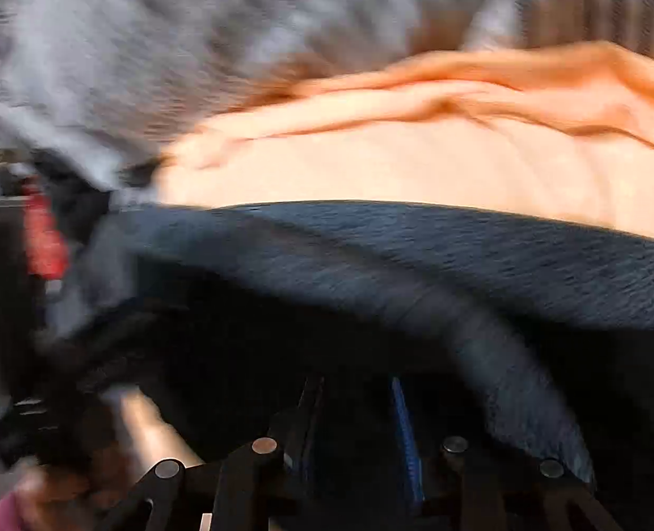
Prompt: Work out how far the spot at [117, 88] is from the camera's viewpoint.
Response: About 17.2 cm from the camera.

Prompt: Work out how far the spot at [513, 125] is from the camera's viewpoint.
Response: About 10.6 cm from the camera.

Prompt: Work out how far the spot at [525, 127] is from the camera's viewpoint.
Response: About 10.3 cm from the camera.

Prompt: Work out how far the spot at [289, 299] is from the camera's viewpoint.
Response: About 16.0 cm from the camera.

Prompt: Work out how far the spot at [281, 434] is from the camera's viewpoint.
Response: About 7.9 cm from the camera.

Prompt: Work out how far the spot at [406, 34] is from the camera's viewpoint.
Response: About 9.7 cm from the camera.

